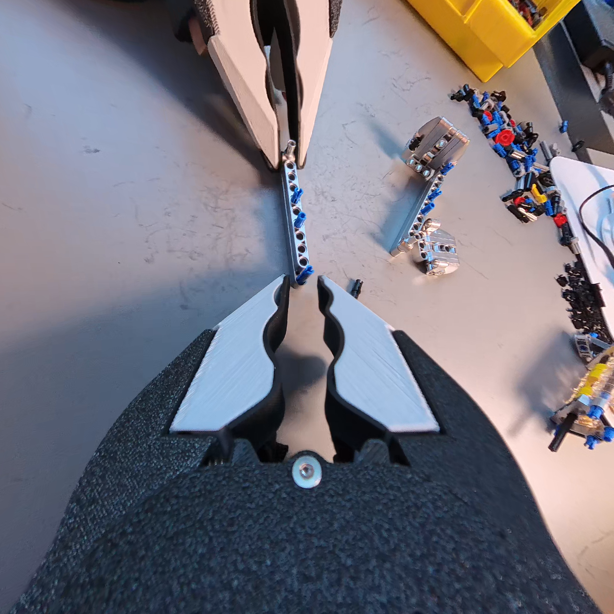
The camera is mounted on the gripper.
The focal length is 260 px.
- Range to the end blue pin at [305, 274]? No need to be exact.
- 6 inches
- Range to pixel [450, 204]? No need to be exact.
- 9 inches
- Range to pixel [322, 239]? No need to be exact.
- 7 inches
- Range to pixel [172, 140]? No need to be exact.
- 6 inches
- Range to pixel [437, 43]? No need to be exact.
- 11 inches
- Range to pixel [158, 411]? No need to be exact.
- 3 inches
